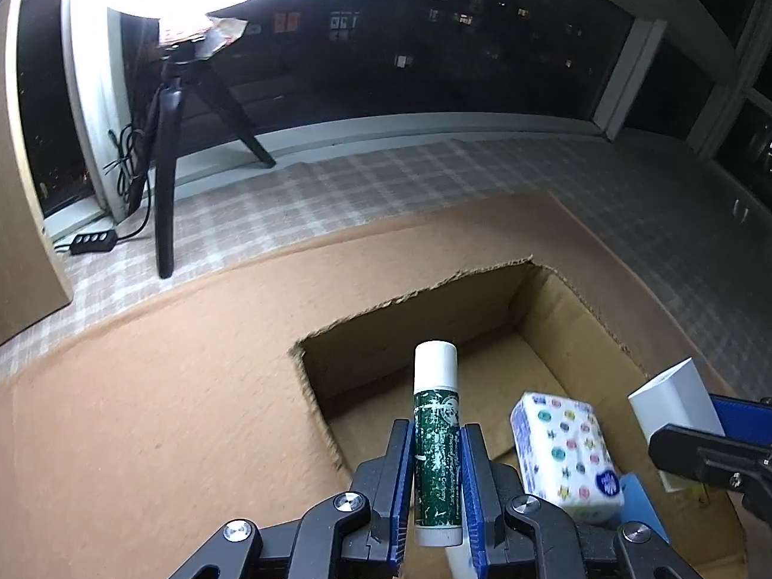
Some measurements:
Who is nearer to the camera, the tissue pack at column 566, row 454 or the tube at column 435, row 442? Return JSON.
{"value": "tube"}
Quick check: width of the tube at column 435, row 442 (mm)? Return JSON.
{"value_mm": 14}
